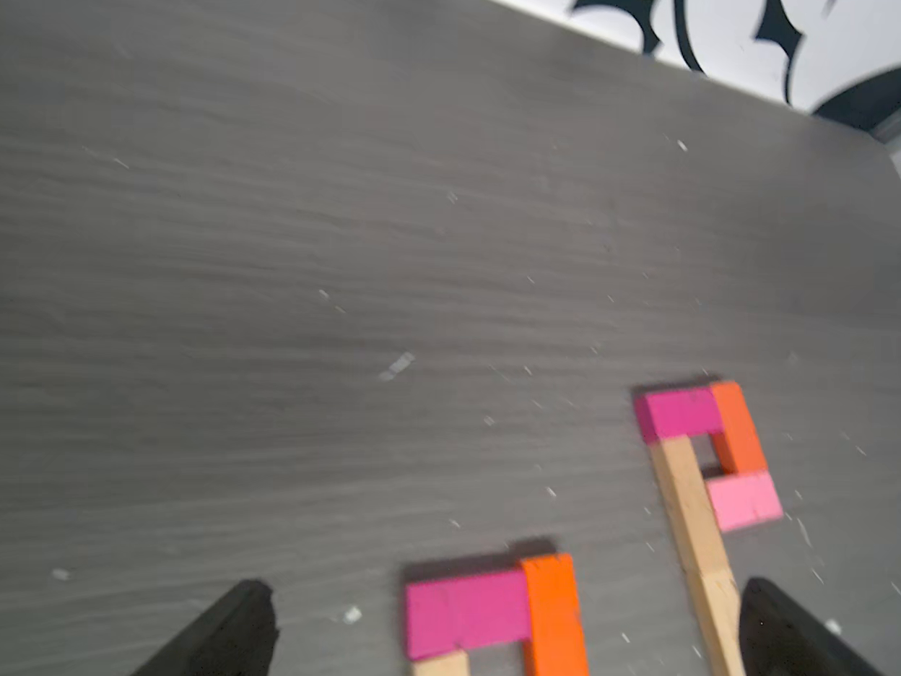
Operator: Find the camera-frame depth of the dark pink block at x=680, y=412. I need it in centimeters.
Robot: approx. 32.7 cm
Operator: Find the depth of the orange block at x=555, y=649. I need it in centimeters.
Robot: approx. 23.8 cm
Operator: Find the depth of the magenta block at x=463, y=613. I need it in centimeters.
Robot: approx. 22.8 cm
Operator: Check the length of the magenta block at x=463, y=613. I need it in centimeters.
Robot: approx. 6.0 cm
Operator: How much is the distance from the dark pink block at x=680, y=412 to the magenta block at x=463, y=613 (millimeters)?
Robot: approx. 187 mm
